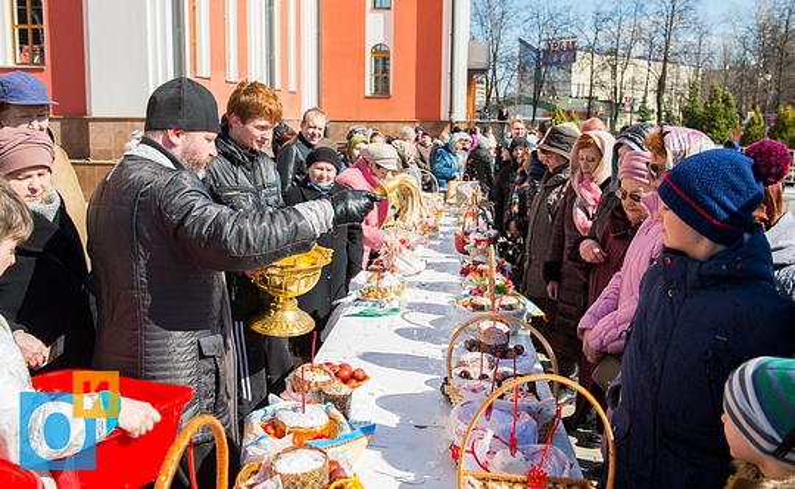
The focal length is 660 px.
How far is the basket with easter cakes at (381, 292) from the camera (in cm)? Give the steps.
Opposite edges: (357, 290), (405, 290)
Physical span ≈ 26.5 cm
Span in the image = 405 - 357 = 48 px
Distance from the camera = focal length × physical span / span in the image = 660 × 26.5 / 48 = 364.4 cm
